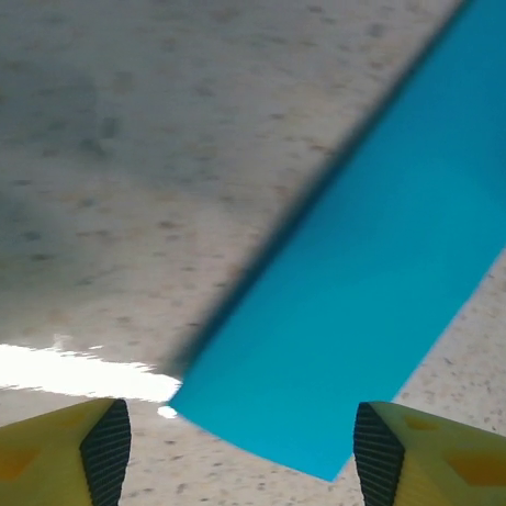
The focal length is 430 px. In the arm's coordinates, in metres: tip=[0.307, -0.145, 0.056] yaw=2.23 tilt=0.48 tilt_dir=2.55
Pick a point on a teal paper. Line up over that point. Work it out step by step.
Teal paper: at (335, 323)
Where the gripper would land: (177, 330)
Gap right in the picture ~ 0.060 m
Gap up in the picture ~ -0.010 m
Picture right, in the arm's axes = (cos(yaw), sin(yaw)) = (cos(2.23), sin(2.23)) = (-0.612, 0.790)
Picture up, in the arm's axes = (-sin(yaw), cos(yaw)) = (-0.790, -0.612)
Move = gap right * picture right + gap up * picture up = 0.060 * (-0.612, 0.790) + (-0.010) * (-0.790, -0.612) = (-0.029, 0.054) m
New position = tip + move = (0.307, -0.145) + (-0.029, 0.054) = (0.278, -0.091) m
Length of the move = sqrt((-0.029)**2 + 0.054**2) = 0.061 m
Lined up before moving (within 0.02 m)? 0.061 >= 0.02, so no
